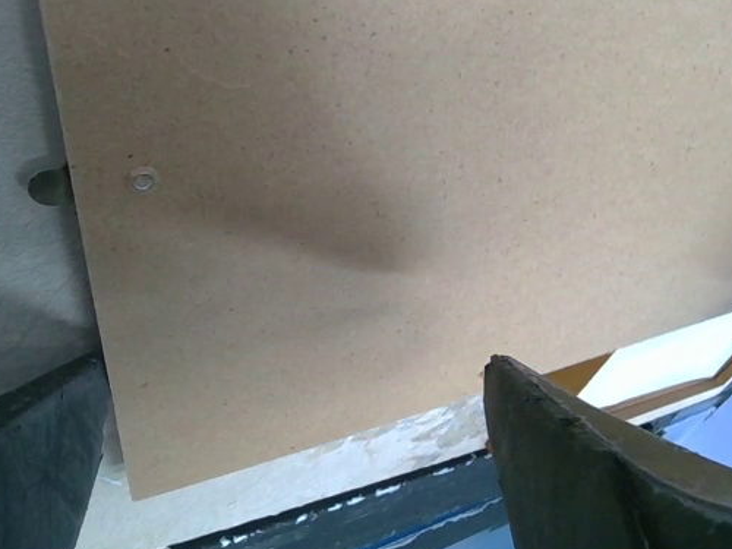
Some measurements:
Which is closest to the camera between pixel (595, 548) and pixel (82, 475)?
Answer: Closer: pixel (595, 548)
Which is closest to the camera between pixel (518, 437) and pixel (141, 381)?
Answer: Closer: pixel (518, 437)
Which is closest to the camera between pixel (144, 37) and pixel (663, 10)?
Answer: Closer: pixel (144, 37)
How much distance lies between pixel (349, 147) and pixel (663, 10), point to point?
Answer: It's about 8.0 cm.
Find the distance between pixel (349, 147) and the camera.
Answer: Close to 12.6 cm.
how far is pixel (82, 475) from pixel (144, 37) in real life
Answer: Around 8.7 cm.
